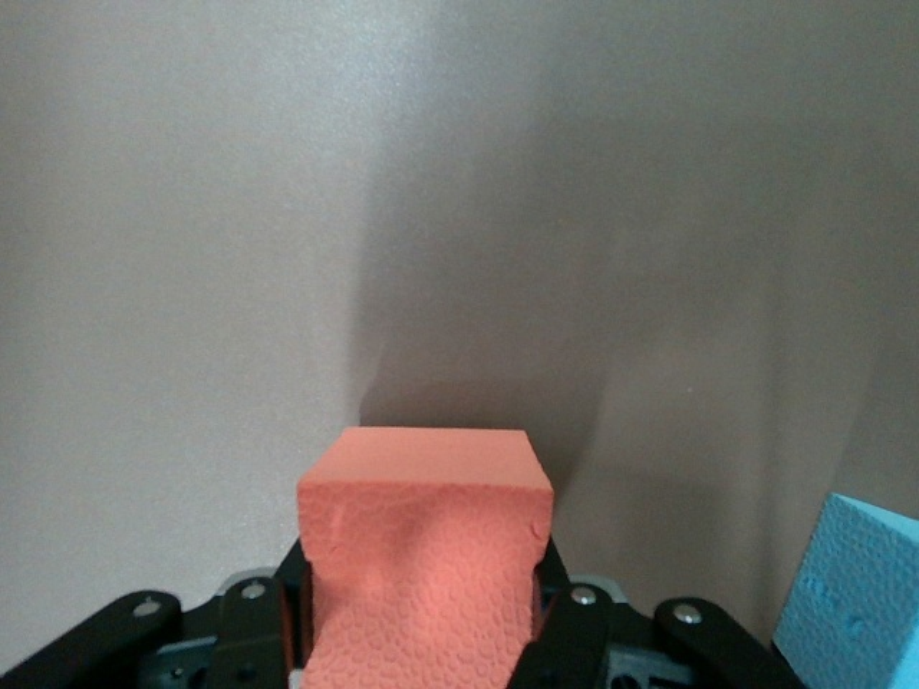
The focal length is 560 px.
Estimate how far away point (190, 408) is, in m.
0.189
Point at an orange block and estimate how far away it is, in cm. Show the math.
Pixel: (425, 523)
Edge pixels: (308, 558), (540, 558)
Size in pixels = 540 - 308 = 232 px
True size ≈ 5.3 cm
Depth = focal length · true size / size in pixels = 560 · 5.3 / 232 = 12.8 cm
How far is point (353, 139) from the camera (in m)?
0.180
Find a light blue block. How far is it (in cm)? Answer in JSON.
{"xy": [847, 632], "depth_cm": 16.5}
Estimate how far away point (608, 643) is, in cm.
9.9
